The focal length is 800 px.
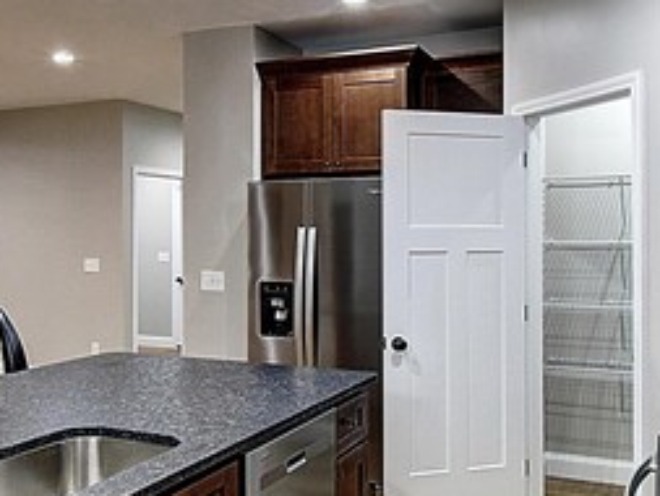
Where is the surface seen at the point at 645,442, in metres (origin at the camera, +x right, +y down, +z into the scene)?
(1.29, 0.79, 3.28)

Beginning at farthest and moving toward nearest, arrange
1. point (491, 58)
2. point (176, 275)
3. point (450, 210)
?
point (176, 275) → point (491, 58) → point (450, 210)

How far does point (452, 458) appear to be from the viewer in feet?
12.5

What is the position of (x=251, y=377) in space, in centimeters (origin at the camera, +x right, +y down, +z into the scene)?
(-28, 46, 286)

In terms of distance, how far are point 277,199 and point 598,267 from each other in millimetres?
1896

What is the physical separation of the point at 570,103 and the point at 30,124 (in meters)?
5.76

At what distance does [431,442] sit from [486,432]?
0.29 metres

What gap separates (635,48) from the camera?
3.25m

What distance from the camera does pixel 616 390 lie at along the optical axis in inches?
181

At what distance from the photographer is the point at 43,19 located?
4.65 metres

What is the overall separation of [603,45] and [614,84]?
0.20 meters

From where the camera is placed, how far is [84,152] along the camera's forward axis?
7.51 m

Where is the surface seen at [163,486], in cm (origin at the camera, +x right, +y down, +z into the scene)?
(-35, 50, 167)

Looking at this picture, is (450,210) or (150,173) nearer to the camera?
(450,210)

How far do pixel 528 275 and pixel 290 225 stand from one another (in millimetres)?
1338

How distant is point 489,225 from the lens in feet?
12.6

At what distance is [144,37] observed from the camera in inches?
201

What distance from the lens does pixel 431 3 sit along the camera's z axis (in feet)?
14.5

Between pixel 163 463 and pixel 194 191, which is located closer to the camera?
pixel 163 463

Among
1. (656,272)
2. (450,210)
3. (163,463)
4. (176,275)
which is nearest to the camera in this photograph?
(163,463)

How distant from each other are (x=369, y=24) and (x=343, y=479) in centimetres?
304

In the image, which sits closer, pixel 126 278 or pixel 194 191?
pixel 194 191

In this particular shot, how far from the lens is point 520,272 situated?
389 cm
